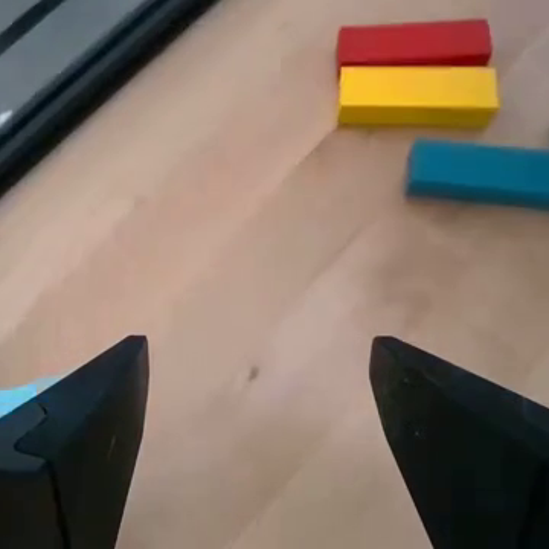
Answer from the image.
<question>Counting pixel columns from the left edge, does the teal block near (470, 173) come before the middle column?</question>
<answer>no</answer>
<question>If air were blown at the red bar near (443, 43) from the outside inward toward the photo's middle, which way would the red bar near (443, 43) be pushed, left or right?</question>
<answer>left</answer>
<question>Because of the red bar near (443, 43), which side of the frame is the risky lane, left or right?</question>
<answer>right</answer>
